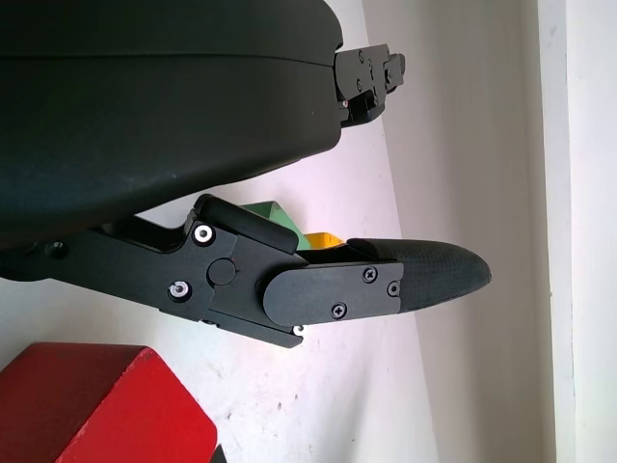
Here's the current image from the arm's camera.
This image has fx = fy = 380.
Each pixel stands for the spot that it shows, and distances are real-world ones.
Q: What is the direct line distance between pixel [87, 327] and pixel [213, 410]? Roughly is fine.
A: about 0.08 m
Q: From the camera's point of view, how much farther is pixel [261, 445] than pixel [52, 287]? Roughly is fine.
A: about 0.09 m
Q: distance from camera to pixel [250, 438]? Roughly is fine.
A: about 0.21 m
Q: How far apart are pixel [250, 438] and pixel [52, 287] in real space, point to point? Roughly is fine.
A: about 0.14 m
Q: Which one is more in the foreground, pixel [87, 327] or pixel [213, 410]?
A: pixel [87, 327]
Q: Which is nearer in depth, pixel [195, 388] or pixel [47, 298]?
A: pixel [47, 298]
